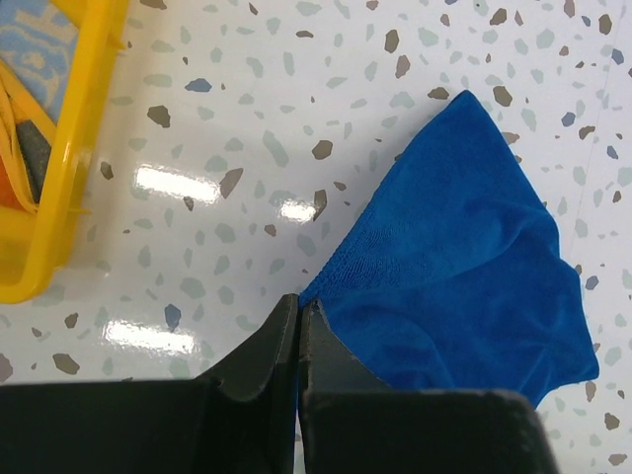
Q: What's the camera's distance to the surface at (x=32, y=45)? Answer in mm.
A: From where the picture was taken, the surface at (x=32, y=45) is about 271 mm away.
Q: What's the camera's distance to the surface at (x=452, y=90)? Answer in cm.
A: The estimated depth of the surface at (x=452, y=90) from the camera is 33.9 cm.
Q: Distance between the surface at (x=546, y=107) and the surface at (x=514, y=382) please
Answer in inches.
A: distance from the surface at (x=546, y=107) to the surface at (x=514, y=382) is roughly 9.9 in
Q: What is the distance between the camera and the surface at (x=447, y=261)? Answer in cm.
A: The surface at (x=447, y=261) sits 30.7 cm from the camera.
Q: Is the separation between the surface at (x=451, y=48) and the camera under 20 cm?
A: No
